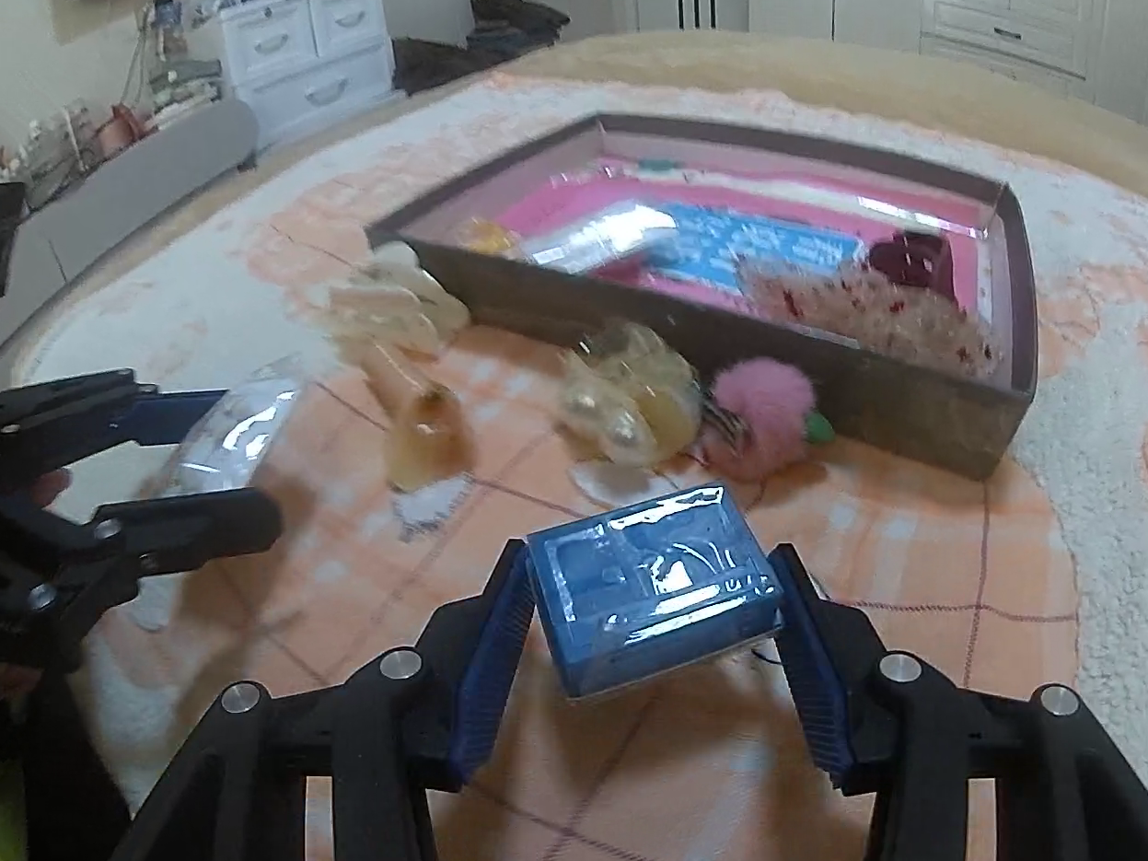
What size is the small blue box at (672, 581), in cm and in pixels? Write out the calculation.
Physical size ≈ 4.1 cm
Edges: (542, 620), (763, 554)
Size in the image = sqrt((763 - 542)^2 + (620 - 554)^2) = 231 px
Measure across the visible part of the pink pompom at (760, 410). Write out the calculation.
Physical size ≈ 3.7 cm
Edges: (747, 480), (770, 360)
Size in the image = sqrt((770 - 747)^2 + (480 - 360)^2) = 122 px
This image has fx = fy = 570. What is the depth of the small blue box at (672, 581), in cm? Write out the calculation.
Distance = focal length * physical size / size in the image = 570 * 4.1 / 231 = 10.1 cm
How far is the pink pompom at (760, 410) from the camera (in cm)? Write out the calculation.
Distance = focal length * physical size / size in the image = 570 * 3.7 / 122 = 17.3 cm
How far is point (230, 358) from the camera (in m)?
0.23
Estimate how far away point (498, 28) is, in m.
1.89
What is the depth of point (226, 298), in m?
0.29
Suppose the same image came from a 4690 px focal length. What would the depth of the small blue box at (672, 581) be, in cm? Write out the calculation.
Distance = focal length * physical size / size in the image = 4690 * 4.1 / 231 = 83.2 cm
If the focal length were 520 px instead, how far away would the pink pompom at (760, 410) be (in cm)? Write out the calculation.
Distance = focal length * physical size / size in the image = 520 * 3.7 / 122 = 15.8 cm
